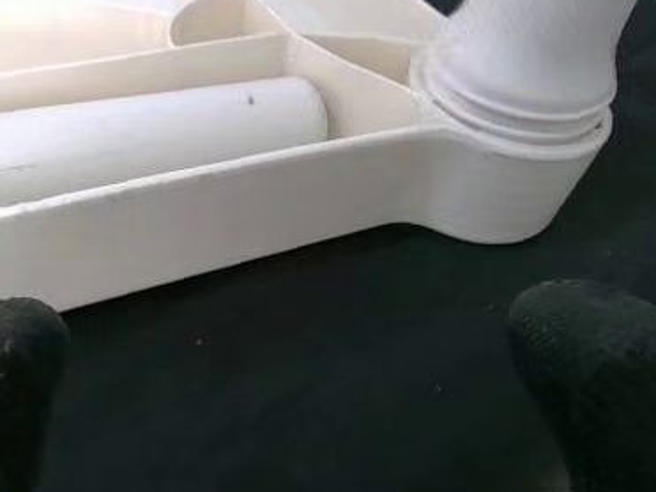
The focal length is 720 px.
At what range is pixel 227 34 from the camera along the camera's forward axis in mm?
206

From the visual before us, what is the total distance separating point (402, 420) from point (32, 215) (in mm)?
96

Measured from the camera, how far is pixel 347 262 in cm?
19.8

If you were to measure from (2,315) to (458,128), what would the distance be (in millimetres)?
122

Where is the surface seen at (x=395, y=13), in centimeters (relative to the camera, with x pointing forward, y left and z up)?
(23.3, -2.2, 7.6)

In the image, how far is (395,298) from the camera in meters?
0.194

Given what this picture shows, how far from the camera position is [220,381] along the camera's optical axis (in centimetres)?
16.5

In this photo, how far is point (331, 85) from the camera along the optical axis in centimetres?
19.0

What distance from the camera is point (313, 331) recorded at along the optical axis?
181mm

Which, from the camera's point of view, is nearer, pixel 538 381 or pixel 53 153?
pixel 538 381

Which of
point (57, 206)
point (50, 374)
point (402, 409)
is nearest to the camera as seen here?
point (50, 374)

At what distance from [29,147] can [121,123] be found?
0.89 inches

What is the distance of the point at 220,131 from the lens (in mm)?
172

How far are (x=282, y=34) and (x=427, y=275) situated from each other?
0.253 ft

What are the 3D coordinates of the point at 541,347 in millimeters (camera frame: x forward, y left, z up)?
(92, -26, -13)

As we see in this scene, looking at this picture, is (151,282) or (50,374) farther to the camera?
(151,282)

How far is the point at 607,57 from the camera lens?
177mm

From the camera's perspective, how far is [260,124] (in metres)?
0.177

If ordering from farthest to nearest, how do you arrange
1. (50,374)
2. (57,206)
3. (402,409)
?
(402,409) → (57,206) → (50,374)

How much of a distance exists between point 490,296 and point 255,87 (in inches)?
3.39

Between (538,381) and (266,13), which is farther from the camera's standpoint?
(266,13)

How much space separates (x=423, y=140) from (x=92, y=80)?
0.269ft

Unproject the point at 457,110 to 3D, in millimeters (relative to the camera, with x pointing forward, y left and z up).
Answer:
(176, -31, 33)
